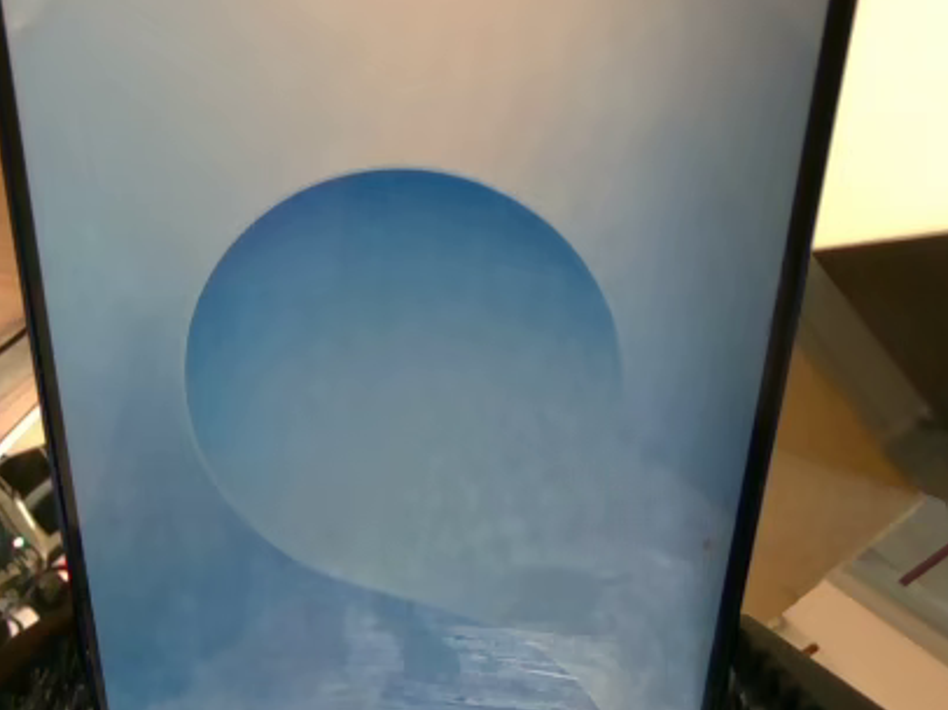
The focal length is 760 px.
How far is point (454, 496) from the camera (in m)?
0.080
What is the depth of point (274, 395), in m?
0.076
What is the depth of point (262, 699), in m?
0.087
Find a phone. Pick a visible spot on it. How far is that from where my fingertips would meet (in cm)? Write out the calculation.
Where the fingertips would meet: pixel (401, 652), depth ≈ 9.5 cm
Phone: pixel (416, 192), depth ≈ 7.0 cm
Ahead = object depth - fingertip depth = 7.0 - 9.5 = -2.5 cm
Right of the fingertips ≈ 0.2 cm
Down from the fingertips ≈ -5.1 cm
Distance = √(ahead² + right² + down²) = √((-2.5)² + 0.2² + (-5.1)²) = 5.7 cm
